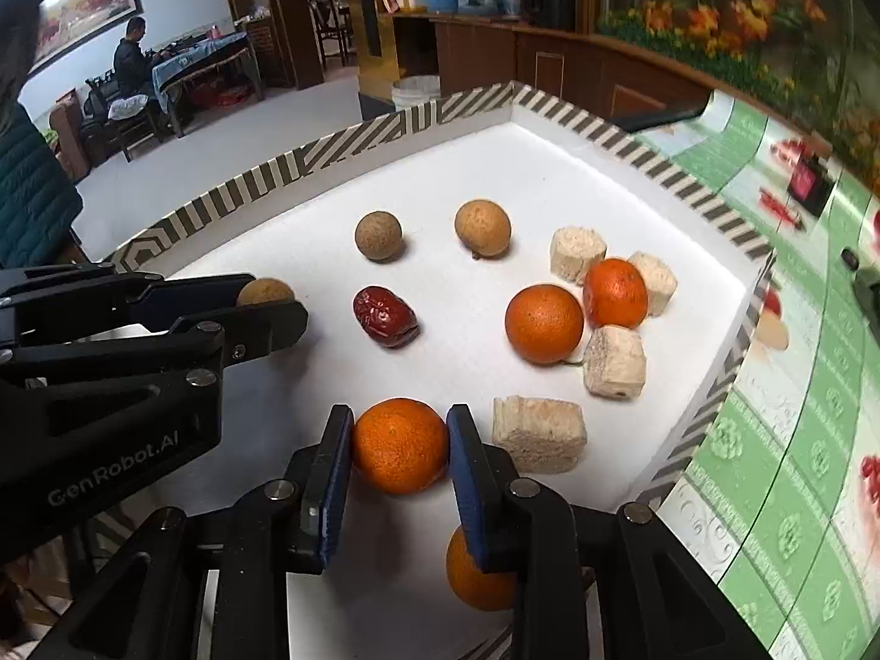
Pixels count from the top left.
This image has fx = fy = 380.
[request] For a two-finger grasp, how wide is the red date? Use centimeters.
[reply] 1.9 centimeters
[request] I'd like the real length of the red date, please.
A. 11.0 centimeters
B. 5.7 centimeters
C. 1.5 centimeters
D. 2.9 centimeters
[reply] D. 2.9 centimeters
[request] How much distance separates the camera from the orange?
A. 6.9 centimeters
B. 10.8 centimeters
C. 4.5 centimeters
D. 2.9 centimeters
[reply] B. 10.8 centimeters
[request] What's the z-distance of the red date from the camera?
A. 14.7 centimeters
B. 6.9 centimeters
[reply] A. 14.7 centimeters
[request] Give me the direct distance from the red date located at x=385, y=317 to the orange located at x=398, y=446.
A. 5.5 centimeters
B. 2.6 centimeters
C. 11.9 centimeters
[reply] A. 5.5 centimeters
